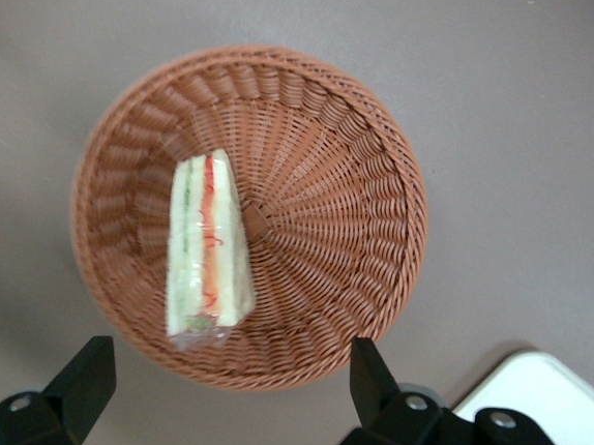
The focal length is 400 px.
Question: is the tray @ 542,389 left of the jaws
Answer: nope

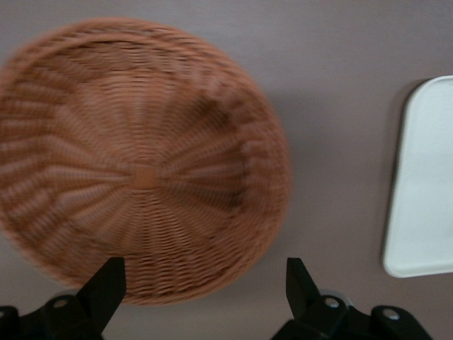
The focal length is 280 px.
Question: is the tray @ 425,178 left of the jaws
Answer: nope

